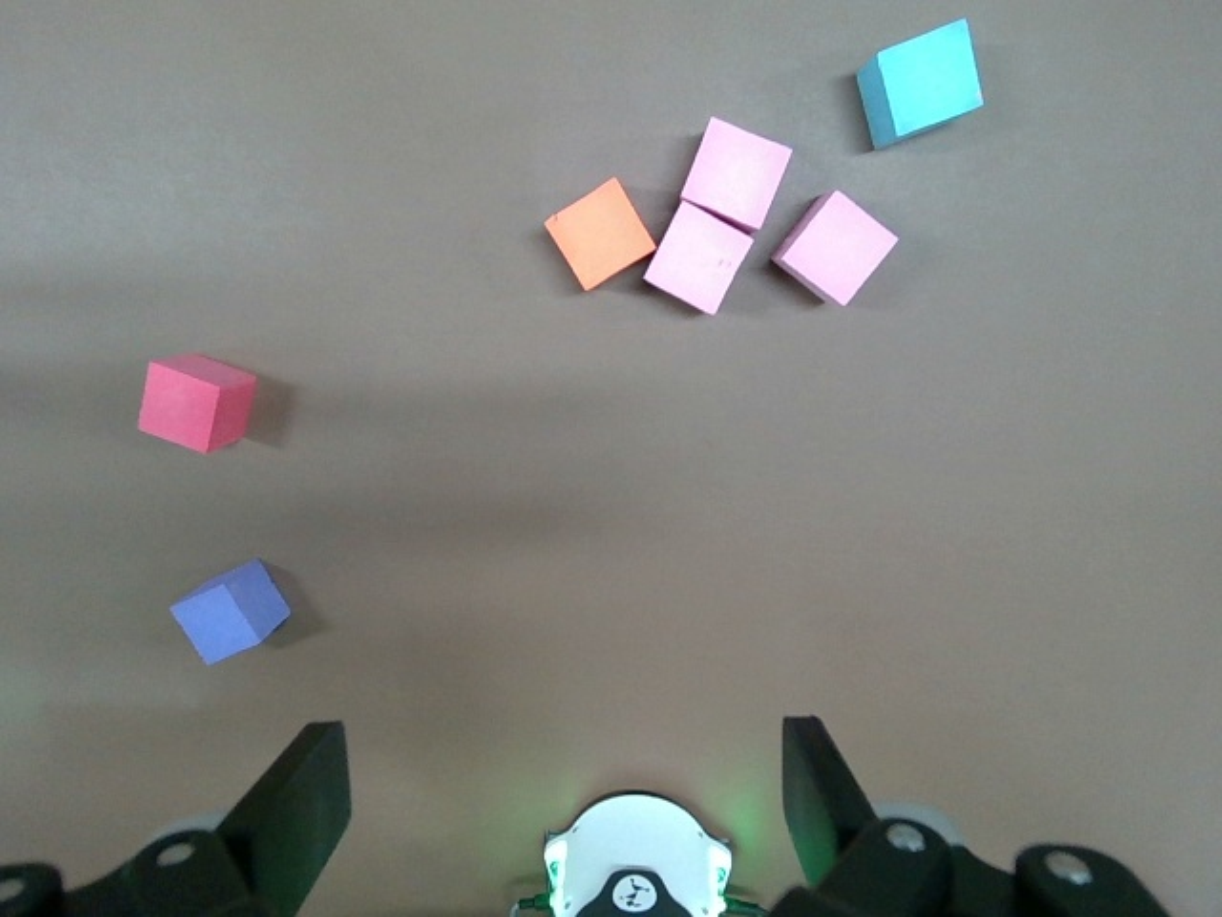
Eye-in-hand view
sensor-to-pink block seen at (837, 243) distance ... 538 mm
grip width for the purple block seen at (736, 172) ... 62 mm
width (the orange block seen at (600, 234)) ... 63 mm
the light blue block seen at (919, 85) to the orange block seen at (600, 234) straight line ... 241 mm
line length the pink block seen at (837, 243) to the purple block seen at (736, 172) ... 90 mm
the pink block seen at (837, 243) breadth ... 66 mm
